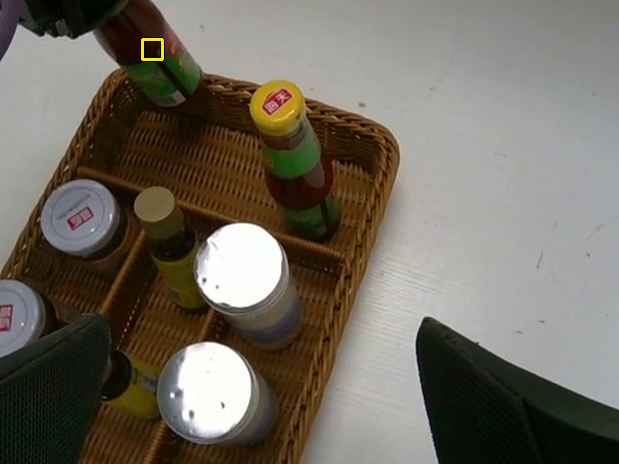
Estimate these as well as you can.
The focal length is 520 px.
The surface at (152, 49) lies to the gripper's left.
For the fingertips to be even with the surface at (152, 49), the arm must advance 30.2 cm.
